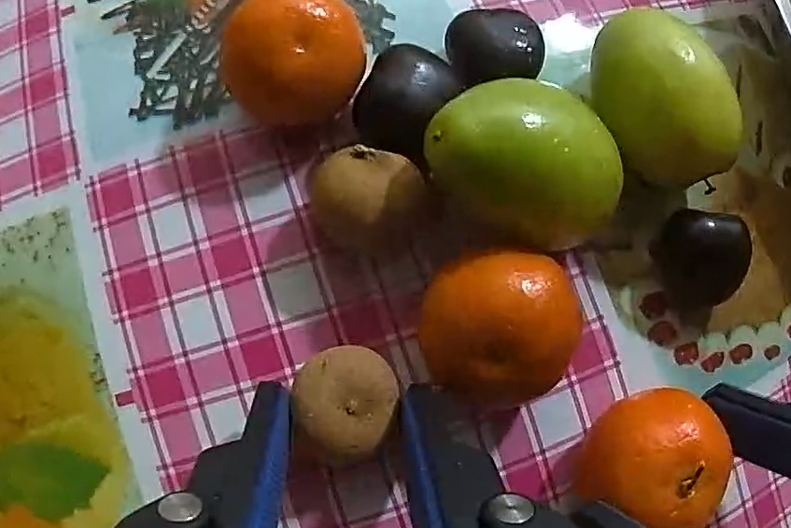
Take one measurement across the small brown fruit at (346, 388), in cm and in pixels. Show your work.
Real size ≈ 2.5 cm
Opposite edges: (346, 345), (346, 461)
Size in pixels = 461 - 345 = 116 px
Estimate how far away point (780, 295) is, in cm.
13.7
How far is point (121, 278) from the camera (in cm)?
14.1
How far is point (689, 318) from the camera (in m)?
0.137
